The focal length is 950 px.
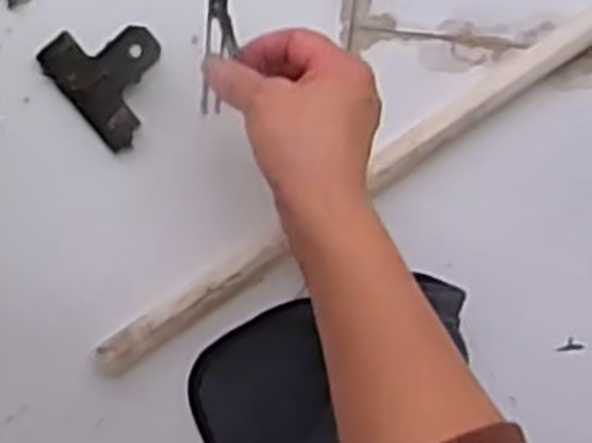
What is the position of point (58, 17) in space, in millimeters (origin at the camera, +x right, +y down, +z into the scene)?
(-153, -132, 601)

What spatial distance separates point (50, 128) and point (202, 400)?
20.4 centimetres

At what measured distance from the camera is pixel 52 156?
1.973ft

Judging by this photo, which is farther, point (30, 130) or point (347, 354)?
point (30, 130)

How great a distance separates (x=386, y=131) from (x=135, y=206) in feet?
0.555

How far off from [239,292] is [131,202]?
9.2 centimetres

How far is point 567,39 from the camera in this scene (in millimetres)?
638

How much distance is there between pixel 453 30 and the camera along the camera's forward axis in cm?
64.4

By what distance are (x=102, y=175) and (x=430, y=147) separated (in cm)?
20.8

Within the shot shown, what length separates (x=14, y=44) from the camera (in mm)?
595

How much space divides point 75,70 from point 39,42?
0.033 metres

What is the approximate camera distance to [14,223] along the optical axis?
60.3 centimetres

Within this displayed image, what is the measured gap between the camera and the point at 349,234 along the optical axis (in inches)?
17.73

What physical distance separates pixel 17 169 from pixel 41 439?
178mm

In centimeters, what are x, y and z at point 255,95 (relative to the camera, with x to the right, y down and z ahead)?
(-2.1, -6.3, 48.3)

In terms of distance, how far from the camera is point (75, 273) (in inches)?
23.88

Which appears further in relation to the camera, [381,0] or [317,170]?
[381,0]

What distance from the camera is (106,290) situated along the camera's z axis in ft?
2.013

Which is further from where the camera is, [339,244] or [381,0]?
[381,0]

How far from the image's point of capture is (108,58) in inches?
23.32

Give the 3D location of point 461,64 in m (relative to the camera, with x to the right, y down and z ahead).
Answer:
(0.105, -0.102, 0.645)
